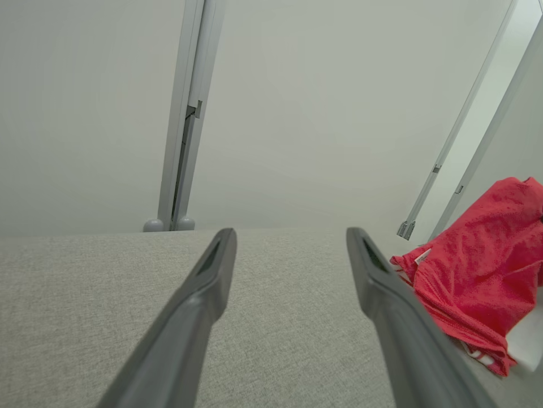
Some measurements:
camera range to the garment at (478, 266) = 28.3 cm
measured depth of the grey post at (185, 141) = 59.5 cm
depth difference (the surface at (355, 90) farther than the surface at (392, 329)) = 68.2 cm
